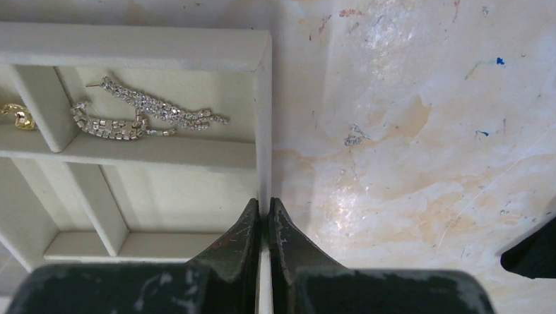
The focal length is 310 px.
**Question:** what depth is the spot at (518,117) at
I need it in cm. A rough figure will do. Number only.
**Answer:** 13

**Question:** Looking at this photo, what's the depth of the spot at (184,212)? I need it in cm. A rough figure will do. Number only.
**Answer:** 17

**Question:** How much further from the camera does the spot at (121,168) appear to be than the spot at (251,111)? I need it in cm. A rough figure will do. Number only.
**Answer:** 2

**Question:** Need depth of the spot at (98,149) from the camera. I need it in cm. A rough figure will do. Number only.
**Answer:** 13

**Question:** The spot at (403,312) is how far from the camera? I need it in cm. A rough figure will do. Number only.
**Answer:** 3

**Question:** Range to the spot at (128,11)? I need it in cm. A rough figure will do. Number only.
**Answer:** 11

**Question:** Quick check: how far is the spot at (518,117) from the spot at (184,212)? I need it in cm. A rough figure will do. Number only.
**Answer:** 17

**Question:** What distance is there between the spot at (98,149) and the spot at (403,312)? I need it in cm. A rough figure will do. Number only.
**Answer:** 13

